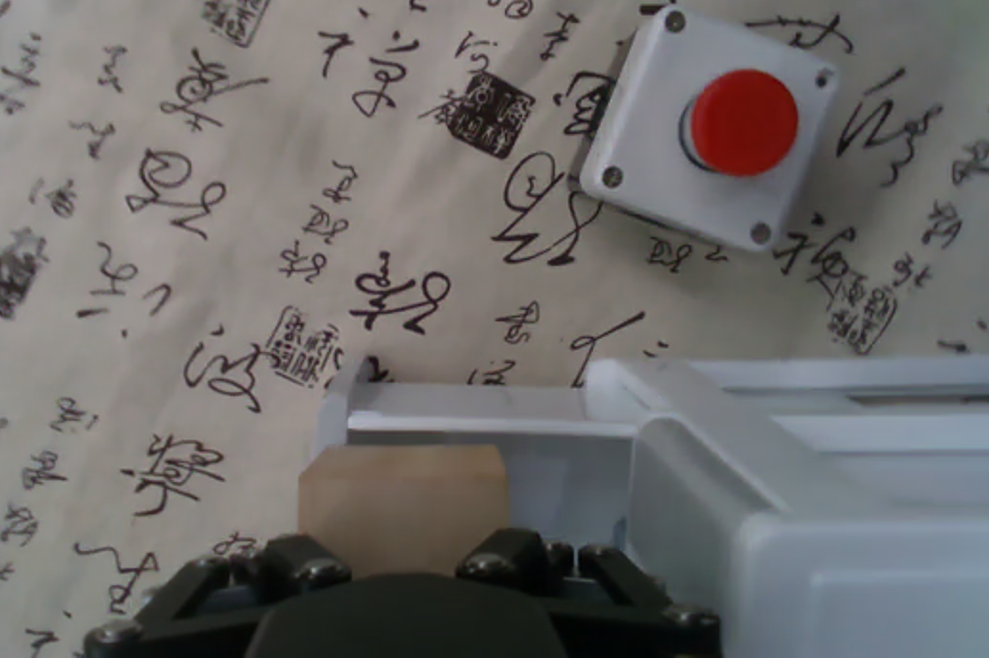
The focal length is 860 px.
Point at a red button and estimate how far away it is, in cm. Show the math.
Position in the image: (745, 115)
Edges: (691, 122), (798, 122)
Apparent size = 798 - 691 = 107 px
True size ~ 3.2 cm
Distance = focal length * true size / apparent size = 860 * 3.2 / 107 = 25.7 cm
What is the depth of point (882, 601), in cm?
18.6
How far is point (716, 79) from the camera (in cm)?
26.8
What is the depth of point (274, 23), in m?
0.351
